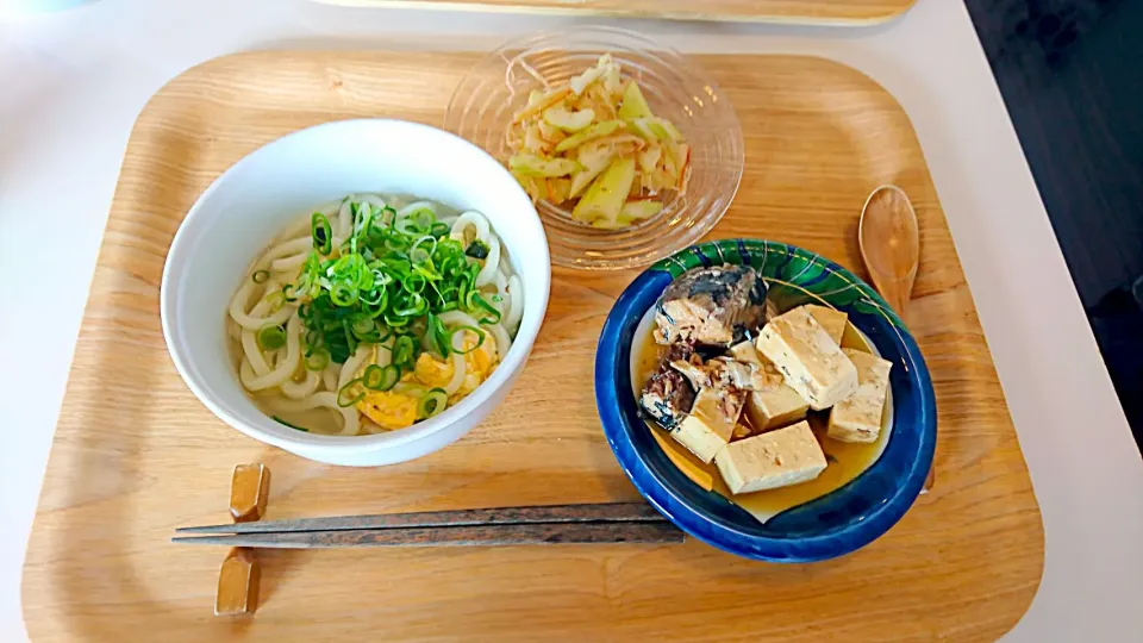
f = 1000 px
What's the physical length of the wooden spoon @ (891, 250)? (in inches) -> 5.6 inches
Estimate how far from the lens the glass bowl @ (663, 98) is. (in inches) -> 19.9 inches
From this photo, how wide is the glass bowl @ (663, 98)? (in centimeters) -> 14.0 centimeters
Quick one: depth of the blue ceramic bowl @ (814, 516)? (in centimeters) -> 37.7 centimeters
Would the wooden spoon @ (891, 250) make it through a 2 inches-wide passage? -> yes
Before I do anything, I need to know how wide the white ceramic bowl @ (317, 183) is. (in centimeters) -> 15.5 centimeters
